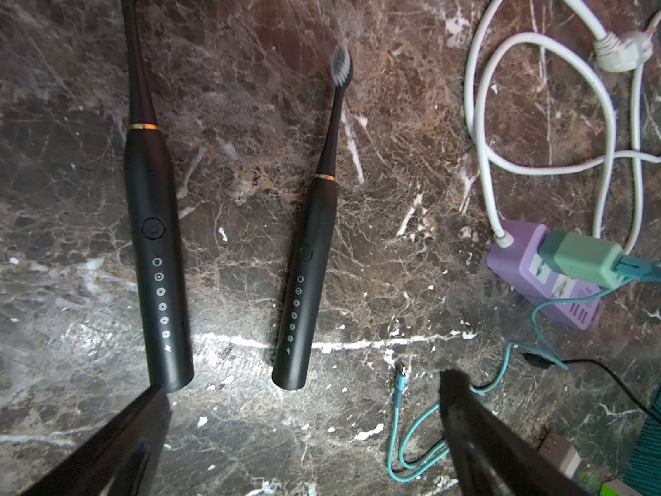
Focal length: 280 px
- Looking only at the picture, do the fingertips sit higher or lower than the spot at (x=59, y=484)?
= higher
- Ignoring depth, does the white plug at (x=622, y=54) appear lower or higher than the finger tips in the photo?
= higher
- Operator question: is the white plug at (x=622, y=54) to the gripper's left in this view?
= no
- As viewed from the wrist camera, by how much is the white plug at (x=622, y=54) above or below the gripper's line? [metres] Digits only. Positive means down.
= -0.119
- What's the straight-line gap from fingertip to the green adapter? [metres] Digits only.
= 0.266
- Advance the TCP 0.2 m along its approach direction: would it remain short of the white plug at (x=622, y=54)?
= yes
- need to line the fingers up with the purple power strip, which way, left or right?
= right
